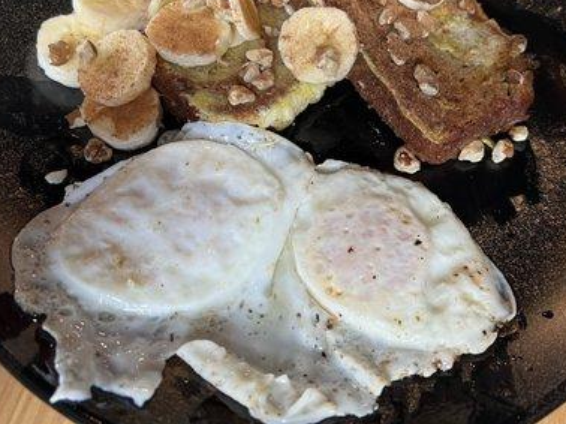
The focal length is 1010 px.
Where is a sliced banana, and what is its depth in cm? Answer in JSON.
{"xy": [189, 33], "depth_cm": 38.2}
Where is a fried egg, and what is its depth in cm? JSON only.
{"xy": [256, 276], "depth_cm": 34.0}
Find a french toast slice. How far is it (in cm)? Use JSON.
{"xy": [409, 45], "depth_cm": 39.8}
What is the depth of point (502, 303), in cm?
34.5
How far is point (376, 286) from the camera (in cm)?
33.9
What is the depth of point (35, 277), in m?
0.333
